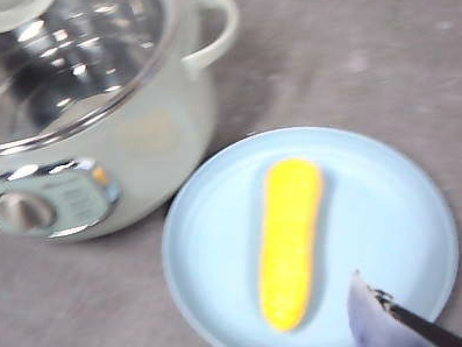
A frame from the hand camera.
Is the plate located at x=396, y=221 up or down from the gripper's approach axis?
It's down.
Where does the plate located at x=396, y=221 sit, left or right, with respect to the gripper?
The plate located at x=396, y=221? right.
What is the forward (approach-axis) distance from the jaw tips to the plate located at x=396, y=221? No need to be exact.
9 in or so.
